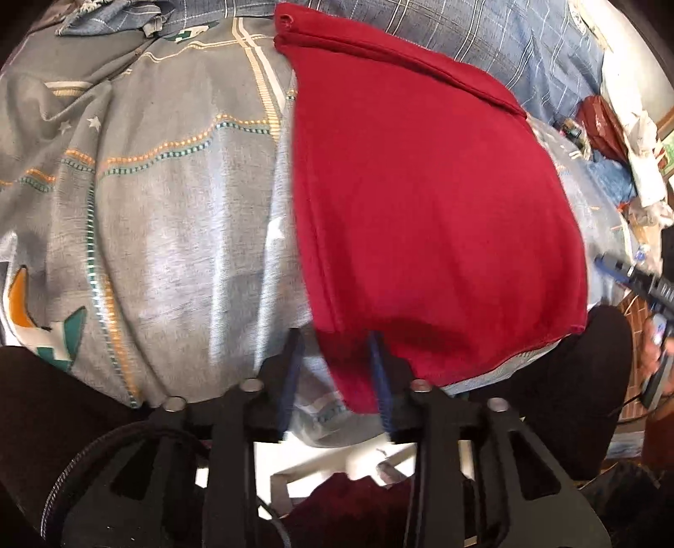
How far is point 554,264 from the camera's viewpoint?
17.4 cm

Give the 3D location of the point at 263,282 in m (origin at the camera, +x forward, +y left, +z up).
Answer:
(0.121, 0.035, -0.004)

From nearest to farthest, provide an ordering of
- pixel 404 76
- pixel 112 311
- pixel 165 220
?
1. pixel 112 311
2. pixel 165 220
3. pixel 404 76

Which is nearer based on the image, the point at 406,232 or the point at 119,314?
the point at 119,314

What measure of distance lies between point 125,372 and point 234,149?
136 mm

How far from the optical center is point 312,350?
0.413ft

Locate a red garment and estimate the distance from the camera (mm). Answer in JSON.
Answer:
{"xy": [421, 190], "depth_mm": 153}

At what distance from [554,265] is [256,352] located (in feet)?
0.804

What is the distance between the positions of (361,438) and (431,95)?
0.316 meters

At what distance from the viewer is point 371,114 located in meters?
0.166

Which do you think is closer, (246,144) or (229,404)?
(229,404)

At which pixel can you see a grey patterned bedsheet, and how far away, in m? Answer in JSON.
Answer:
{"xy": [168, 232], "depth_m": 0.116}

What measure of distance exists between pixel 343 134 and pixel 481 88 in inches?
11.04

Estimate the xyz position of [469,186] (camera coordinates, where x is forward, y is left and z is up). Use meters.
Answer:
(0.167, -0.098, 0.064)

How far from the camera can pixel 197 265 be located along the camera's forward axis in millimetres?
118

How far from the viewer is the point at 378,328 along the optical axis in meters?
0.128

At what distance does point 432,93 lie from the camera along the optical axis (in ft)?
0.686

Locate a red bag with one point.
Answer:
(599, 126)

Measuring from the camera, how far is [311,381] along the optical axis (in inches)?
4.97

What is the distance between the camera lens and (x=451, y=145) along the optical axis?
179 millimetres

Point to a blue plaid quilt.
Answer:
(485, 42)
